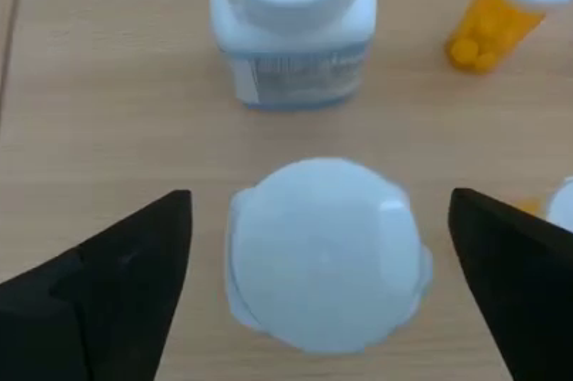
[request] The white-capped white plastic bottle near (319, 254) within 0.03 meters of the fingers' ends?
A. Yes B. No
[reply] A. Yes
